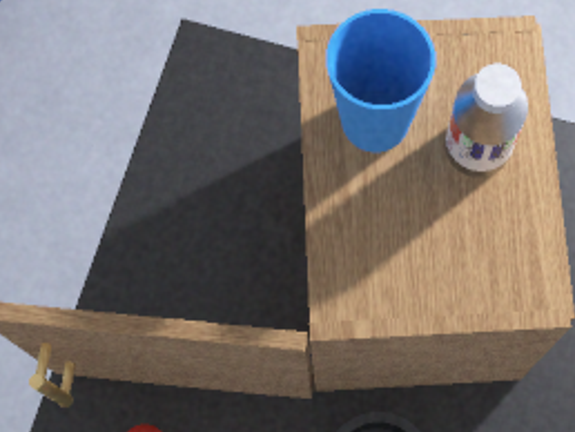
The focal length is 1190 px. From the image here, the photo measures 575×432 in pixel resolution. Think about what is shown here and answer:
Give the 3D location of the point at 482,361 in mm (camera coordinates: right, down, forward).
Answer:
(158, 119, 960)

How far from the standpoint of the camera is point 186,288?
1.103 metres

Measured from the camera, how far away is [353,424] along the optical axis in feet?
3.325

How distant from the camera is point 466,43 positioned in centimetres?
89.8

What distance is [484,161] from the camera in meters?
0.832

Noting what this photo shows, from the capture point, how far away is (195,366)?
953mm

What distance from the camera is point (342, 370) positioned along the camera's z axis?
96.8cm

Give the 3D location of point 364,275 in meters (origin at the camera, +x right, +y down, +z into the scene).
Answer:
(0.055, 0.042, 0.849)

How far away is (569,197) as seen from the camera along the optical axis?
1.112 meters

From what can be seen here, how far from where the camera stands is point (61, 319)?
2.786 feet

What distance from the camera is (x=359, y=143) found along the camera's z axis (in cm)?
86.2
